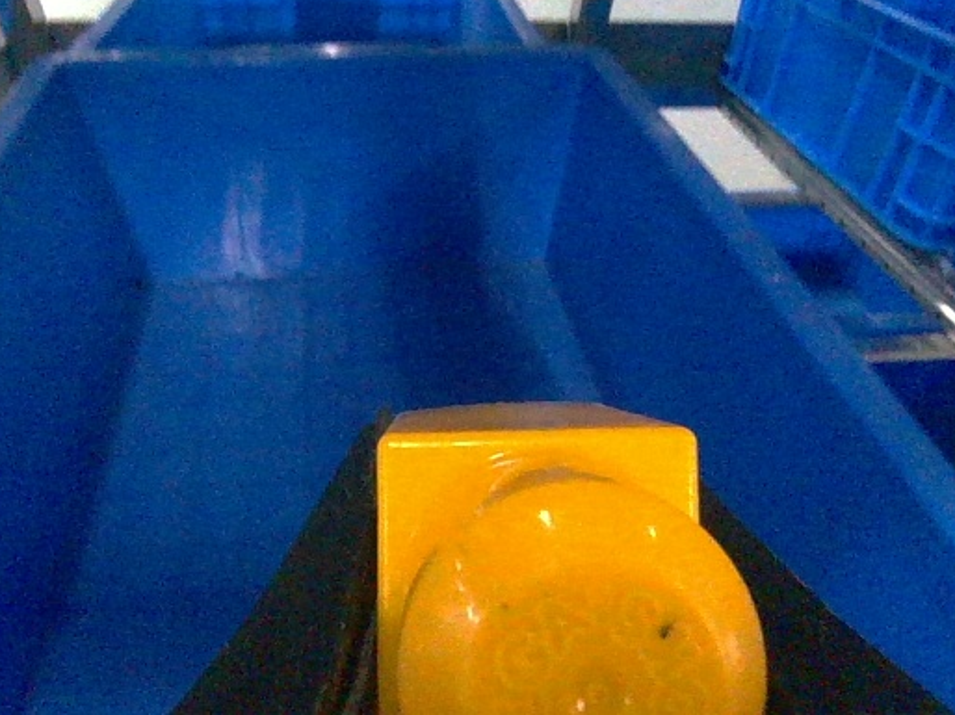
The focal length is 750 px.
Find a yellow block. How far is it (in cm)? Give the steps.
Pixel: (539, 539)
Edge pixels: (378, 559), (731, 559)
Apparent size = 731 - 378 = 353 px
Actual size ≈ 3.2 cm
Distance from the camera = focal length * actual size / apparent size = 750 * 3.2 / 353 = 6.8 cm
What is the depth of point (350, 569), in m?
0.07
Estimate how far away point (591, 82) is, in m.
0.48
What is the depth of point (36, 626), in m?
0.35
